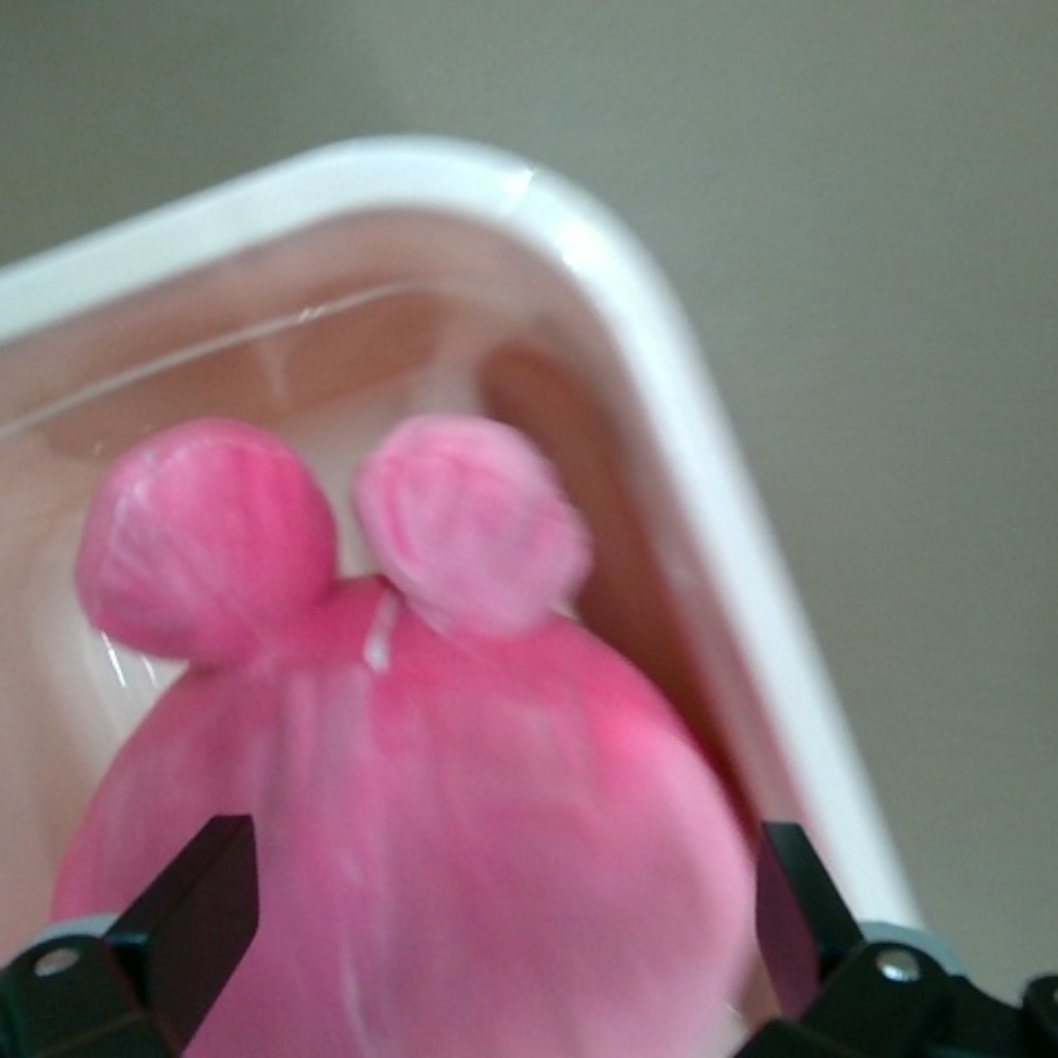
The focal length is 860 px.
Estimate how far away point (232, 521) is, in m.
0.183
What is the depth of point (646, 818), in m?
0.180
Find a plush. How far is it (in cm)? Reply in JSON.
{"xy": [505, 869], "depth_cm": 17.5}
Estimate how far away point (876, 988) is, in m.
0.101
